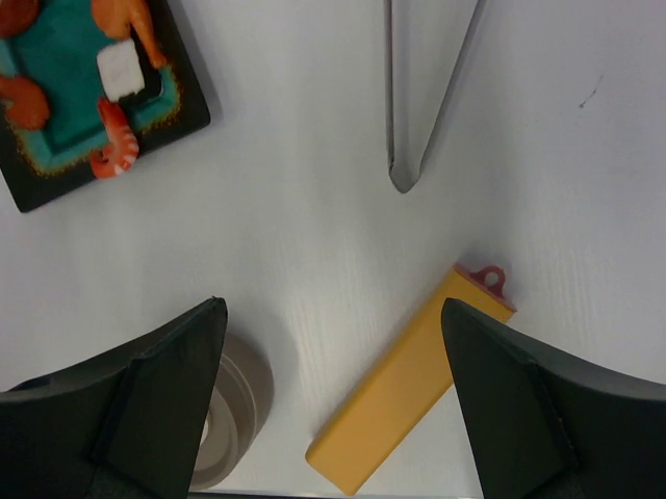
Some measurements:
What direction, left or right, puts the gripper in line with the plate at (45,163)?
left

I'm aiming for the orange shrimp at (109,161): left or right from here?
left

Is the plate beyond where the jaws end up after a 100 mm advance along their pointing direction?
yes

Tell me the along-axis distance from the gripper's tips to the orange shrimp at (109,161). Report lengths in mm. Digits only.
182

